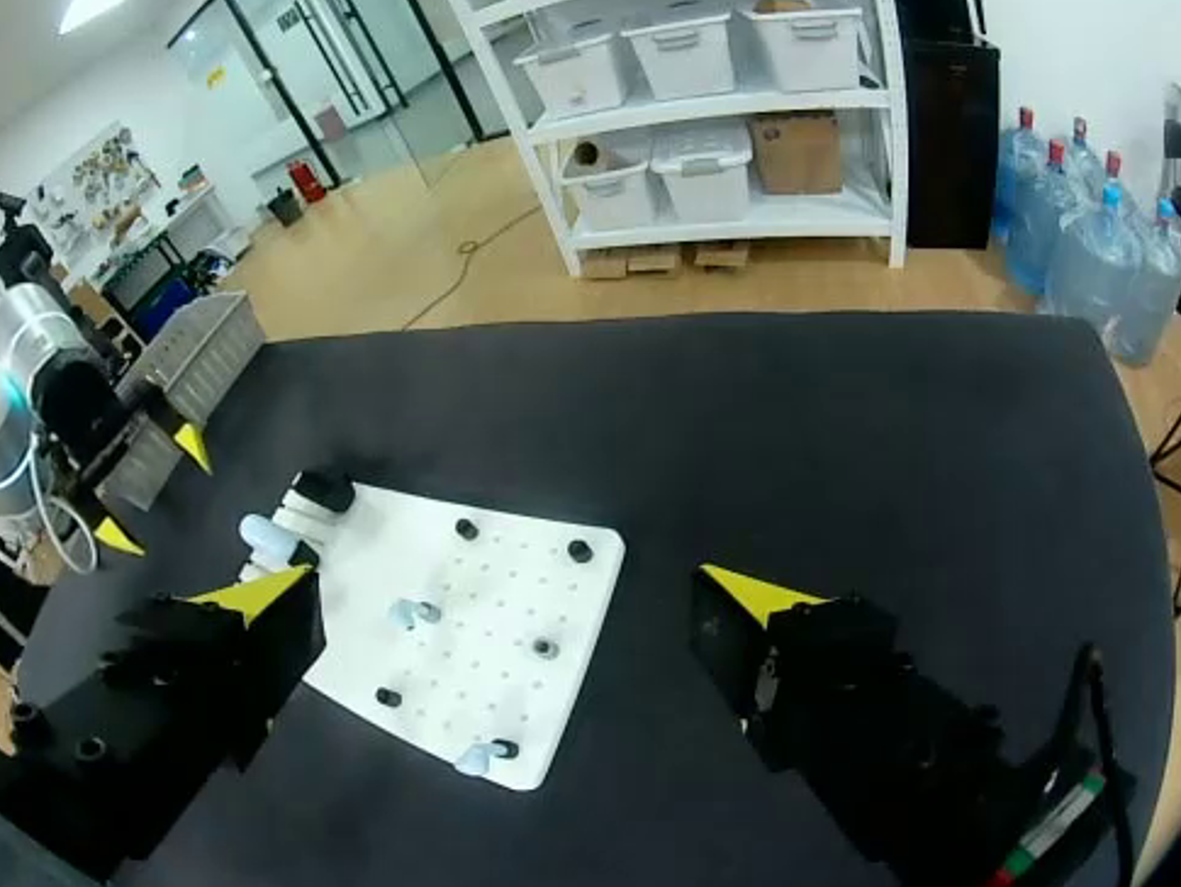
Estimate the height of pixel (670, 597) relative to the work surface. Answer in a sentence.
It's 0.0 in up.
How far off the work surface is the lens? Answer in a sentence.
It's 10.8 in up.
